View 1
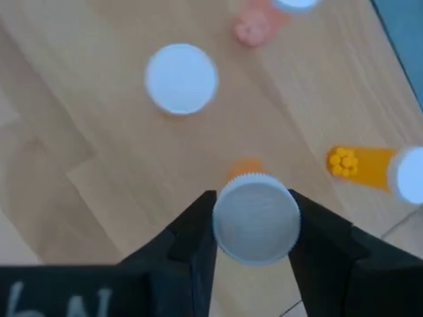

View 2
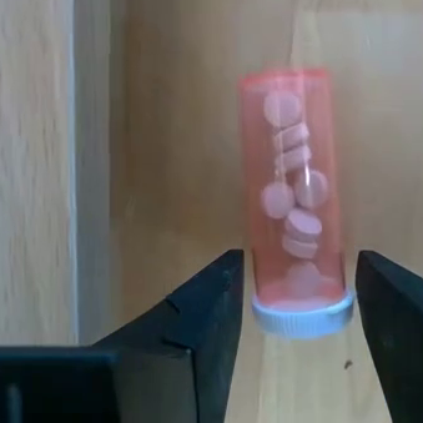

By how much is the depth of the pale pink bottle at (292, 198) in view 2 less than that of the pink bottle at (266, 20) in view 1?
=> 2.0 inches.
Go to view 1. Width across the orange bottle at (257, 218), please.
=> ~1.0 inches.
